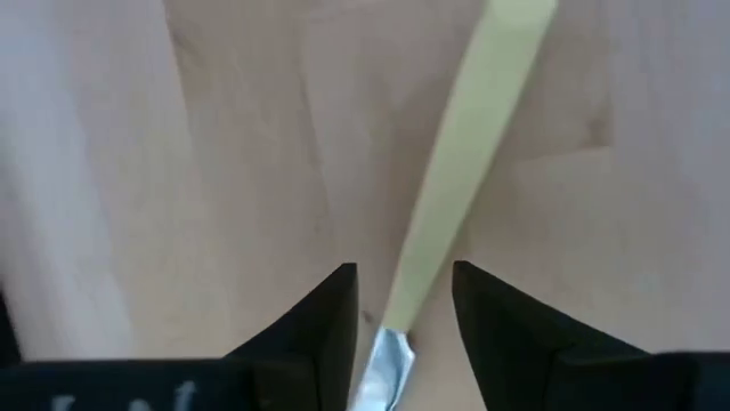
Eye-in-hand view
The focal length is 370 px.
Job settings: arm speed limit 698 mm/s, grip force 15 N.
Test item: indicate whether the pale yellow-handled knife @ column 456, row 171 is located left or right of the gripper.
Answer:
right
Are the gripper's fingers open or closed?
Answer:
The gripper is open, with a gap between its two fingers.
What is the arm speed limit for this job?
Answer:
The arm speed limit is 698 mm/s.
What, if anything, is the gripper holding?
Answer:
Nothing; its fingers are apart.
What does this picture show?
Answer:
A black two-fingered gripper is positioned over a light wooden surface, where a long utensil with a pale yellow handle and a shiny metal end lies.
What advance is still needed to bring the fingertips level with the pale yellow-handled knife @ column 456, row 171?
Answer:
roughly 0.007 m
